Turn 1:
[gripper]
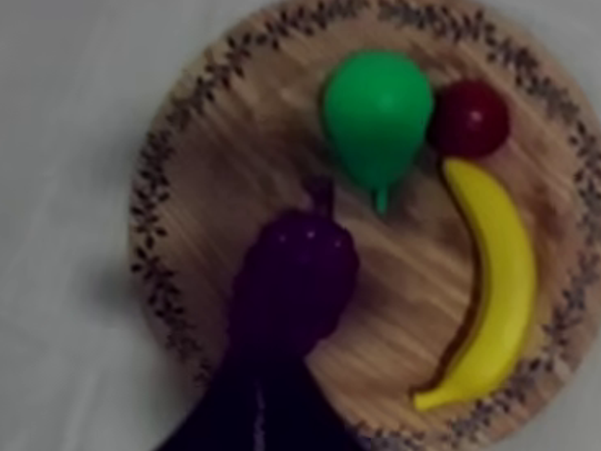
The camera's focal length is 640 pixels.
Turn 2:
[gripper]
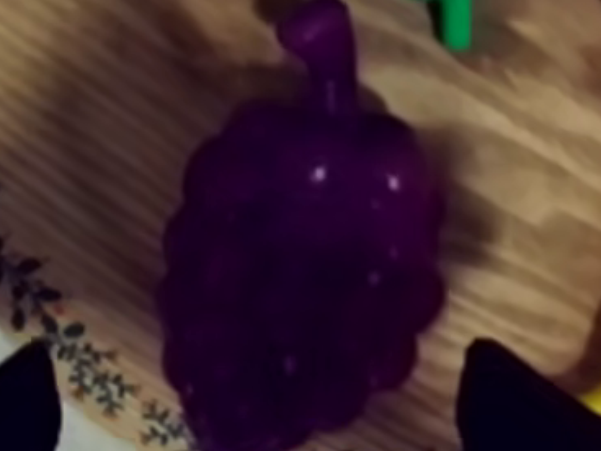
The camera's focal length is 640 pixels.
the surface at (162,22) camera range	15.7 cm.
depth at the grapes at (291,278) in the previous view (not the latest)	33.9 cm.
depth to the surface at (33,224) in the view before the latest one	40.6 cm.
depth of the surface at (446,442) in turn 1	35.6 cm.
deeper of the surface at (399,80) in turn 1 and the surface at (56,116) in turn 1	The surface at (56,116) in turn 1.
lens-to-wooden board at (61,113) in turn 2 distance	16.3 cm.
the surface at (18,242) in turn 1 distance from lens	40.7 cm.
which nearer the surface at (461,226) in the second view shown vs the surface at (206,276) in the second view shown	The surface at (206,276) in the second view shown.
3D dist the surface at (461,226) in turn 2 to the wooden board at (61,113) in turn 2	11.4 cm.
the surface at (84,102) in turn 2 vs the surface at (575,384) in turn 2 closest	The surface at (84,102) in turn 2.
